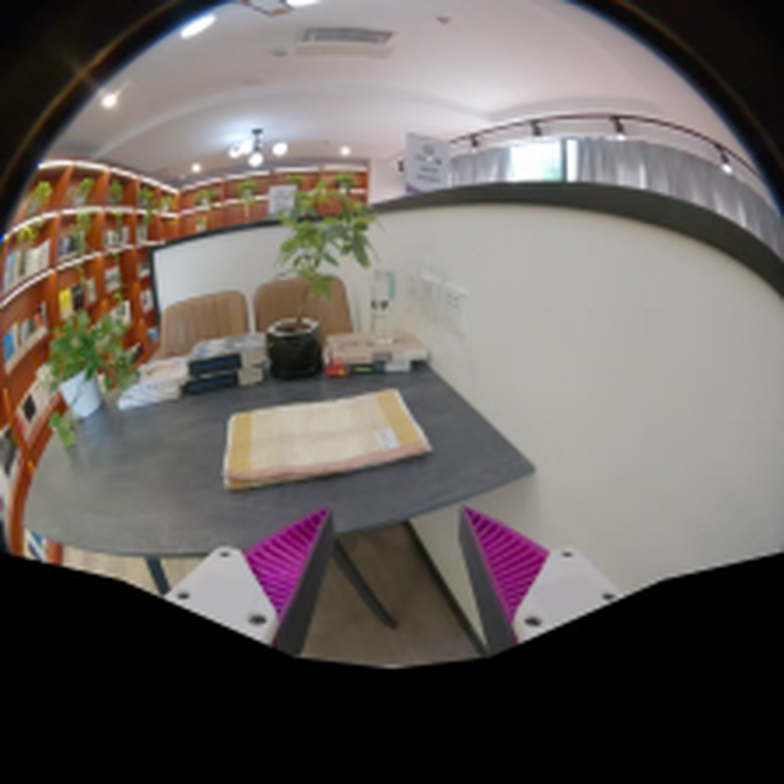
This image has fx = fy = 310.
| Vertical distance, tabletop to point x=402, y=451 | 1.9 cm. |
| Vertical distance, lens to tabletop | 34.6 cm. |
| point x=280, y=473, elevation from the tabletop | 1.8 cm. |
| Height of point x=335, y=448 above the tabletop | 1.7 cm. |
